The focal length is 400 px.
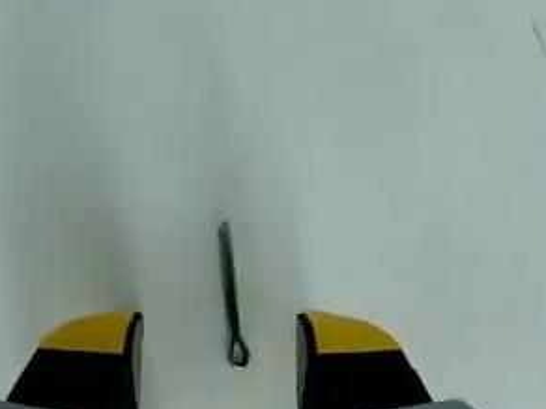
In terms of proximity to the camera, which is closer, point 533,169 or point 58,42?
point 58,42

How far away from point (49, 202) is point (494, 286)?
18.7cm

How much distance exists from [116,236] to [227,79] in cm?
6.9

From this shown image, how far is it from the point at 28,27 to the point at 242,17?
87mm

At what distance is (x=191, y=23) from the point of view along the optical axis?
0.140 m

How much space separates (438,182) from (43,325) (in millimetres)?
160

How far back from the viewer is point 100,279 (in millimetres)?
118

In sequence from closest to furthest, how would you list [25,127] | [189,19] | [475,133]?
[25,127]
[189,19]
[475,133]

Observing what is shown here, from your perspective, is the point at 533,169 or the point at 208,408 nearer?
the point at 208,408

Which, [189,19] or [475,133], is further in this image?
[475,133]

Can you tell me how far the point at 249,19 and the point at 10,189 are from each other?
11.3 cm

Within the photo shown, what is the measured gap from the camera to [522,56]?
0.195 metres

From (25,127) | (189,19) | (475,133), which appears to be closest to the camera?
(25,127)

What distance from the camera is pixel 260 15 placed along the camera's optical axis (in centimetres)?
14.9

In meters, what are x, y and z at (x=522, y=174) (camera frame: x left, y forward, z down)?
(-0.131, 0.177, -0.009)

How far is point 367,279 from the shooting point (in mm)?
144

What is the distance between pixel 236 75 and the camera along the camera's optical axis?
141 mm

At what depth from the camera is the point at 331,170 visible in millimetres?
146

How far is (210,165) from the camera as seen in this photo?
5.27 inches

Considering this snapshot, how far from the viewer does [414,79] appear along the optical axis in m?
0.165

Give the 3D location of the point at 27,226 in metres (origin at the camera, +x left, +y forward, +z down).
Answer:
(0.080, 0.113, 0.010)

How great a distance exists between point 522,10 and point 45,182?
292 mm

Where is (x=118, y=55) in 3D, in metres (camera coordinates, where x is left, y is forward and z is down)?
(0.056, 0.130, -0.055)
